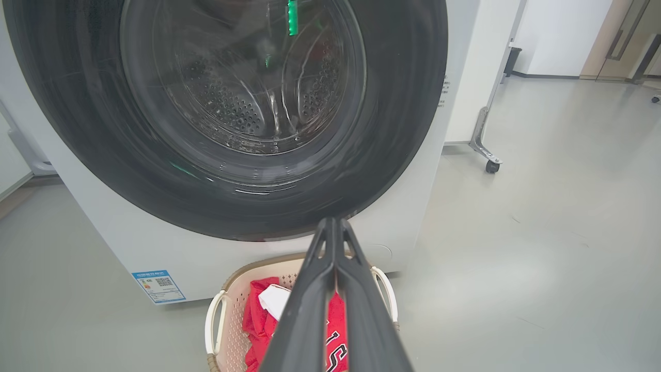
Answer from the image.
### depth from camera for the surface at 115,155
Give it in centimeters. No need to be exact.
Along the camera's viewing axis, the surface at 115,155 is 31 centimetres out.

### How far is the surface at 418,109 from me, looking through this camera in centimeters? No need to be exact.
The depth of the surface at 418,109 is 33 centimetres.

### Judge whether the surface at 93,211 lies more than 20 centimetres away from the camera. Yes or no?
Yes.

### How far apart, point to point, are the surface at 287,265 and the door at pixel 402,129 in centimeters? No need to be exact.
Between the surface at 287,265 and the door at pixel 402,129, the distance is 34 centimetres.

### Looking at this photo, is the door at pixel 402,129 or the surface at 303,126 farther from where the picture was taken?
Given the door at pixel 402,129 and the surface at 303,126, the farther one from the lens is the surface at 303,126.

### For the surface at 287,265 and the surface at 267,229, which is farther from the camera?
Of the surface at 287,265 and the surface at 267,229, the one with the larger depth is the surface at 287,265.

